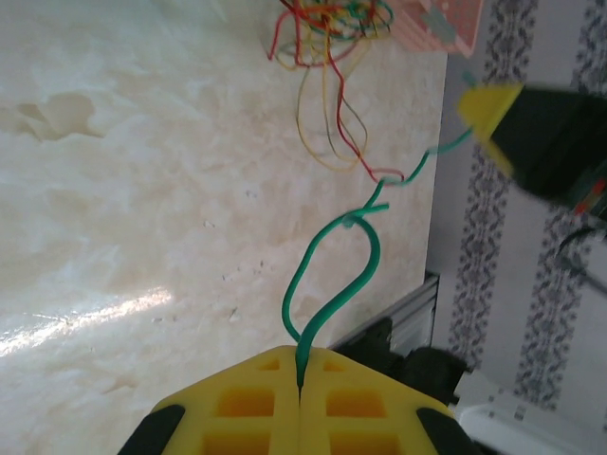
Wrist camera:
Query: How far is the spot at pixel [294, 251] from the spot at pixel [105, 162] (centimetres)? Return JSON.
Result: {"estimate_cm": 21.3}
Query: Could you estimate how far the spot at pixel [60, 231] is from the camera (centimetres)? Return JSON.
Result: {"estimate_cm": 22.8}
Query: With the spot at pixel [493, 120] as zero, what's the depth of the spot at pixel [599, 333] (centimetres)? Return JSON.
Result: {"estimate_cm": 37.8}
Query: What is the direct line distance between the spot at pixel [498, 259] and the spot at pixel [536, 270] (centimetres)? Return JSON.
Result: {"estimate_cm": 6.3}
